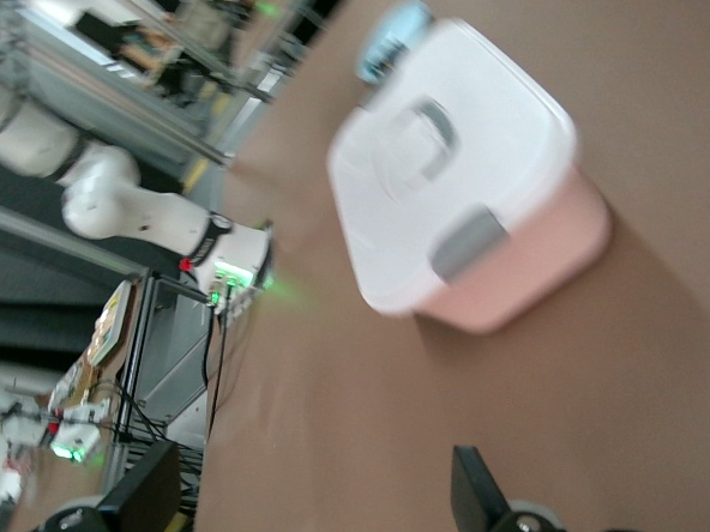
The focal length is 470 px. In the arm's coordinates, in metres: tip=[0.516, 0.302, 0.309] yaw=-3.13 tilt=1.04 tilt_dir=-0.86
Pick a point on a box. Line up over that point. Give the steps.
Box: pixel (456, 201)
Spot straight below the gripper: (652, 524)
Offset right in the image ≈ -0.009 m
Offset up in the image ≈ 0.227 m
Image right, in the arm's axes = (cos(yaw), sin(yaw)) = (cos(-3.13), sin(-3.13)) = (-1.000, -0.012)
Image up, in the arm's axes = (-sin(yaw), cos(yaw)) = (0.012, -1.000)
Move = offset right × image right + offset up × image up = -0.009 × (-1.000, -0.012) + 0.227 × (0.012, -1.000) = (0.012, -0.227) m
New position = tip + move = (0.516, 0.302) + (0.012, -0.227) = (0.528, 0.075) m
Distance to move = √(0.012² + (-0.227)²) = 0.227 m
Lined up before moving (within 0.02 m)? 0.227 ≥ 0.02, so no
